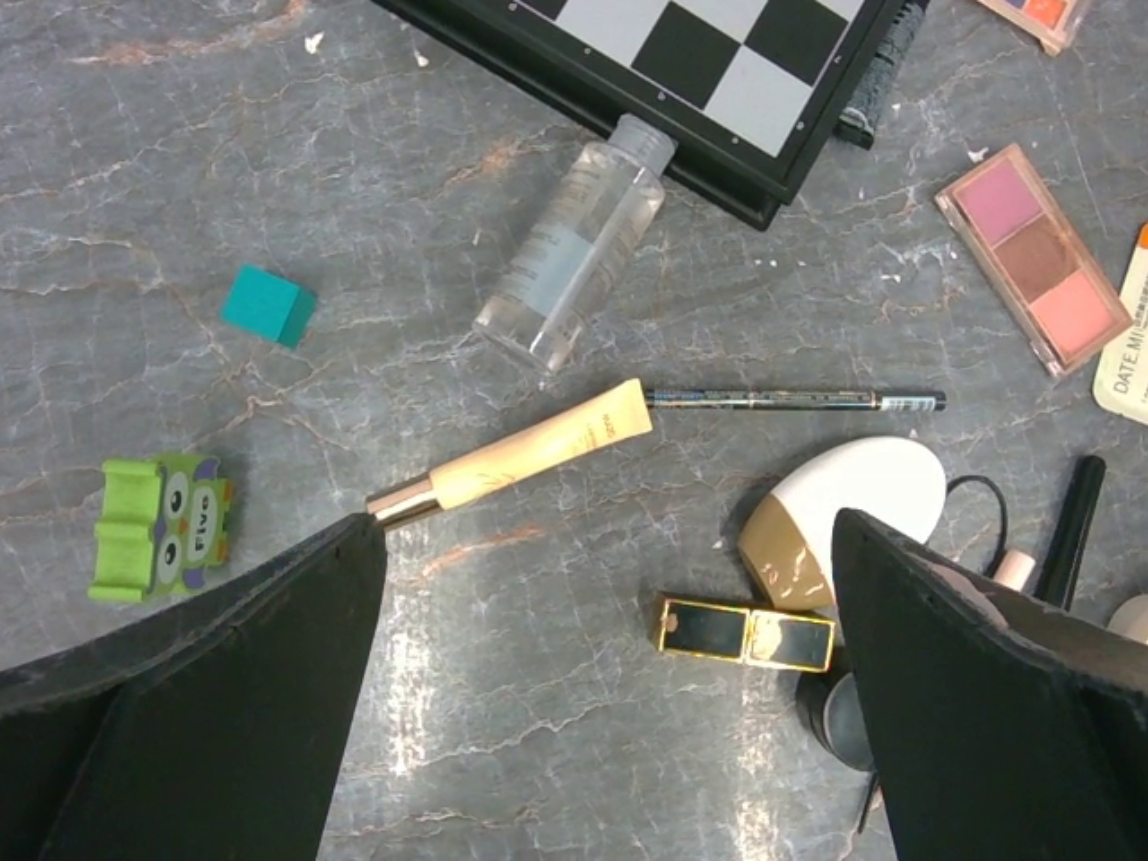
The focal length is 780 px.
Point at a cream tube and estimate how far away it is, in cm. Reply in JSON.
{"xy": [605, 420], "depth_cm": 33.3}
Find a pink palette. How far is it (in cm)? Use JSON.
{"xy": [1001, 210], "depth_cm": 36.6}
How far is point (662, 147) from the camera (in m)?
0.330
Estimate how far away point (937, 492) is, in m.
0.348
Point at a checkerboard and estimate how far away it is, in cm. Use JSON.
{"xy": [732, 70], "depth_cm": 32.4}
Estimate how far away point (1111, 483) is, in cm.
37.3
